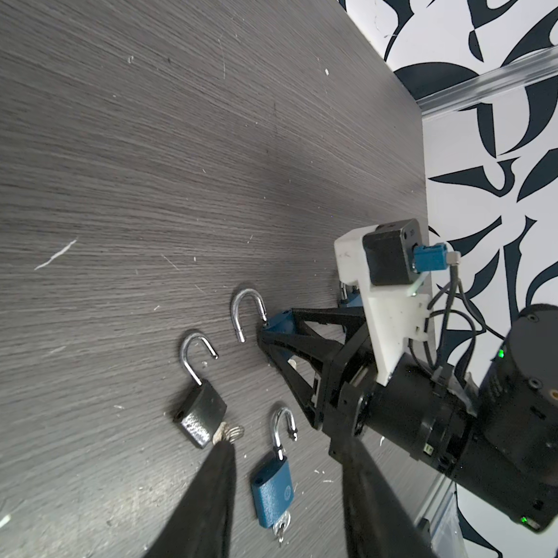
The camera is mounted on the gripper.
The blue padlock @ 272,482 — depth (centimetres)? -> I'd say 26.1 centimeters.
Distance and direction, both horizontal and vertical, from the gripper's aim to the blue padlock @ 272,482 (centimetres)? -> Needs 0.9 centimeters to the left and 17.0 centimeters down to point at the blue padlock @ 272,482.
